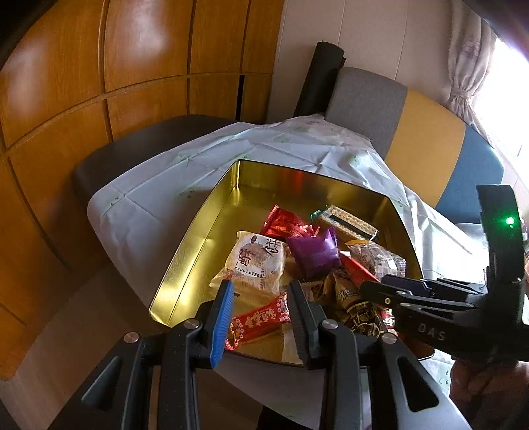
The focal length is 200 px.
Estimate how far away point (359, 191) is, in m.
0.312
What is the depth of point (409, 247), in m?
0.224
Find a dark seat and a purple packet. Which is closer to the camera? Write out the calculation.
Dark seat: pixel (120, 155), depth ≈ 42.0 cm
Purple packet: pixel (316, 256), depth ≈ 22.2 cm
Compare the depths: 22.2 < 42.0
Answer: purple packet
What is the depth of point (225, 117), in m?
1.009
